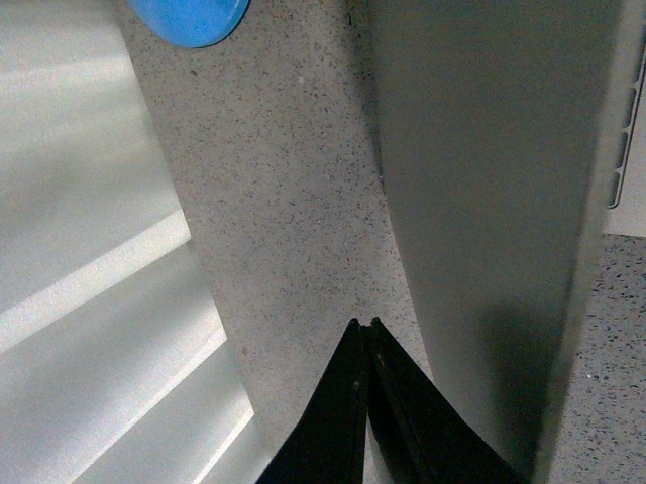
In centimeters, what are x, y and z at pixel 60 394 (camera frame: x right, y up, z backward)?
(-22.9, -12.8, -34.8)

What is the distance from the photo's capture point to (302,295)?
0.371m

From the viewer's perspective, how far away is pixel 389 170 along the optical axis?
0.252m

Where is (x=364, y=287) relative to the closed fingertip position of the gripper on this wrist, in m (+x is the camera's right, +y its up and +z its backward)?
(0.025, -0.011, -0.221)

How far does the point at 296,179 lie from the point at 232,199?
8.0cm

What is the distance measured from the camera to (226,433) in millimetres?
518

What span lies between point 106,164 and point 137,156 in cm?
3.1

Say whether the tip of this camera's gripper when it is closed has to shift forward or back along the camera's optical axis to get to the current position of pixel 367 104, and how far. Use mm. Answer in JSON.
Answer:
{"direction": "forward", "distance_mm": 147}

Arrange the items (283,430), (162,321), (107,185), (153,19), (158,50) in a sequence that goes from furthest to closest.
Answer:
(283,430) → (162,321) → (107,185) → (158,50) → (153,19)

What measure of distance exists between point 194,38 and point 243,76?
0.043 m

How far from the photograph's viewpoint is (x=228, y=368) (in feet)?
1.709

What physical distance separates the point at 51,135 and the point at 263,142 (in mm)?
176

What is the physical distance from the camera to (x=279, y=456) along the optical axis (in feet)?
0.198

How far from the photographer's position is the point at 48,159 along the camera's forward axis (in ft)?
1.068

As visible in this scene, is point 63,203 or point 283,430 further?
point 283,430

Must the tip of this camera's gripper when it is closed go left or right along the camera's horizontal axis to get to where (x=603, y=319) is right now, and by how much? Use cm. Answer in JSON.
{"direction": "right", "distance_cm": 15.1}

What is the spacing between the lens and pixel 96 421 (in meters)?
0.365

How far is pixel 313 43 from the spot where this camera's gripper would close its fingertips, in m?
0.210

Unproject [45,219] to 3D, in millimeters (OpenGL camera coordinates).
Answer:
(-224, 23, -323)

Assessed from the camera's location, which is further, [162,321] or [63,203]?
[162,321]

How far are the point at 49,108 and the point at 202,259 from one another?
193mm

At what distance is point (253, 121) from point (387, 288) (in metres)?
0.163

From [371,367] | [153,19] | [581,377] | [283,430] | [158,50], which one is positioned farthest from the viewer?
[283,430]

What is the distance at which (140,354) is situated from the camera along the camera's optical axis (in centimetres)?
40.5

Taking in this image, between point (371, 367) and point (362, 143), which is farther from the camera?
point (362, 143)

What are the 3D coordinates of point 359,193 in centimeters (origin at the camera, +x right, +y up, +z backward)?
(2.6, 3.8, -28.2)

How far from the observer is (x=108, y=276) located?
1.182ft
